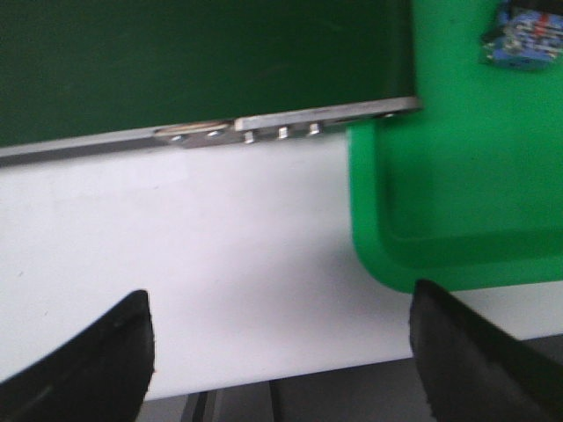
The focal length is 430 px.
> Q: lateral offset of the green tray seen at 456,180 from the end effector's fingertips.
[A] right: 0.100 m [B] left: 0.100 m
[A]
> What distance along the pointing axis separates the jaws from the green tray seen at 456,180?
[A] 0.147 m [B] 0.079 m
[A]
